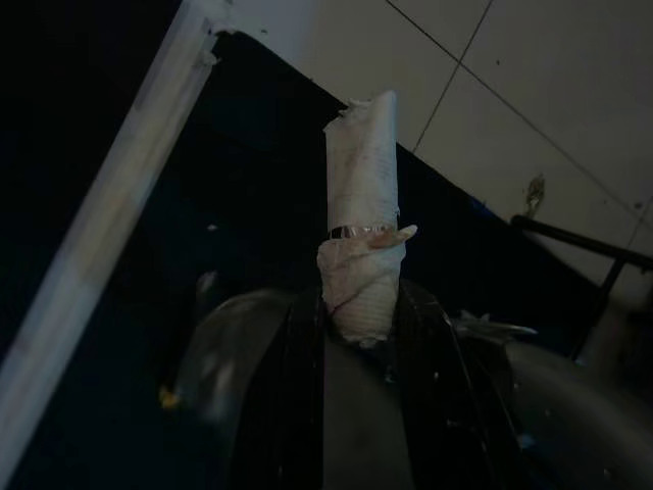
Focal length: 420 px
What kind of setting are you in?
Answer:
It's a dim, cluttered spot with a dark surface next to pale tiles.
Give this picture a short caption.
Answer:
Rolled paper scrap in dim light
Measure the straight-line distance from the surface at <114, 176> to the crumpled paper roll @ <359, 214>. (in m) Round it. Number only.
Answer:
0.55
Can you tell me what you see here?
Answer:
I see a rolled, torn piece of whitish paper-like material at the dark jaws of my gripper, with a long pale bar on the left, shadowy objects below and a pale tiled area at the upper right.
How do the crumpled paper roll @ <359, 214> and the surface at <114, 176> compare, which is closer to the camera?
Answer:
crumpled paper roll @ <359, 214>
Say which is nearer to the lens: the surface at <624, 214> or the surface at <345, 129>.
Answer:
surface at <345, 129>
